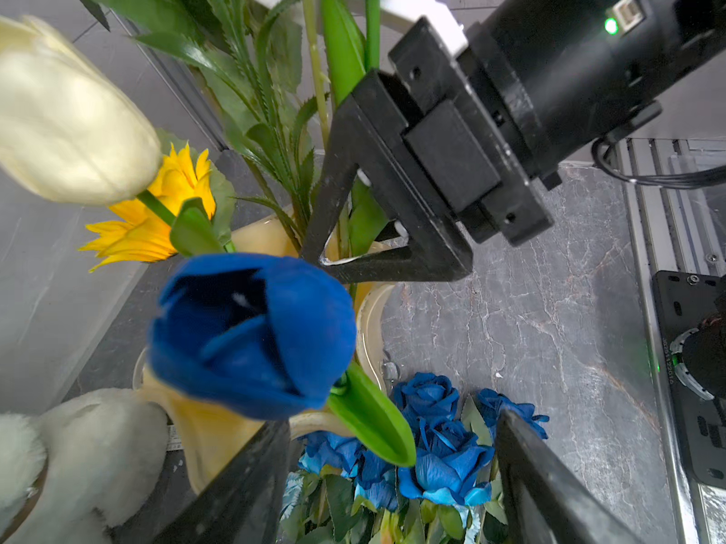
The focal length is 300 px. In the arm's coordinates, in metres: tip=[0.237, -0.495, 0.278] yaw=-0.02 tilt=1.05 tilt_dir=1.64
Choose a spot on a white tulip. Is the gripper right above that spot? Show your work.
White tulip: at (56, 108)
Spot straight below the gripper: (409, 443)
Error right in the image ≈ -0.071 m
Error up in the image ≈ 0.062 m
Image right, in the arm's axes = (cos(yaw), sin(yaw)) = (cos(-0.02), sin(-0.02)) = (1.000, -0.020)
Image up, in the arm's axes = (-sin(yaw), cos(yaw)) = (0.020, 1.000)
Move = error right × image right + error up × image up = -0.071 × (1.000, -0.020) + 0.062 × (0.020, 1.000) = (-0.070, 0.063) m
Target = tip + move = (0.237, -0.495) + (-0.070, 0.063) = (0.167, -0.432) m
Distance to move = √((-0.070)² + 0.063²) = 0.094 m
Lined up (within 0.02 m)? 0.094 ≥ 0.02, so no
